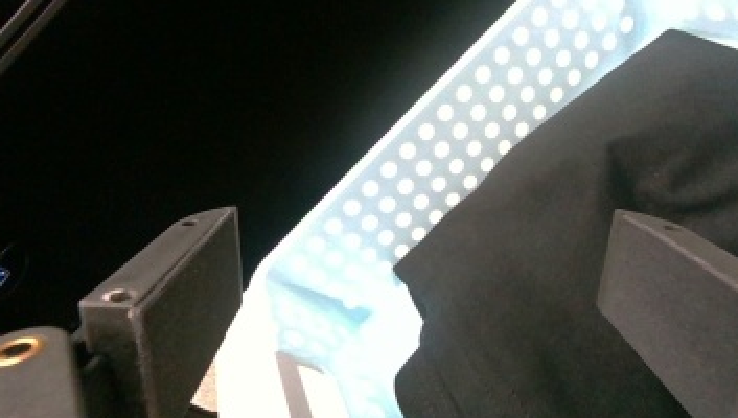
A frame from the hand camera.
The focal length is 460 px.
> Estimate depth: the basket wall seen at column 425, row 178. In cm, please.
27.1cm
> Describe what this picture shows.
Two dark gripper fingers reach toward a brightly lit, pale basket with a dotted side and a piece of black cloth in it.
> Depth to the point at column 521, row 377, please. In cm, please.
16.3cm
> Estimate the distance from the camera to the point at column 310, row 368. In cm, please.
21.9cm
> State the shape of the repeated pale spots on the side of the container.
The spots are round.
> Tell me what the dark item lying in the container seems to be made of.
Soft woven fabric
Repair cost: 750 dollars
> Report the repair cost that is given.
750 dollars
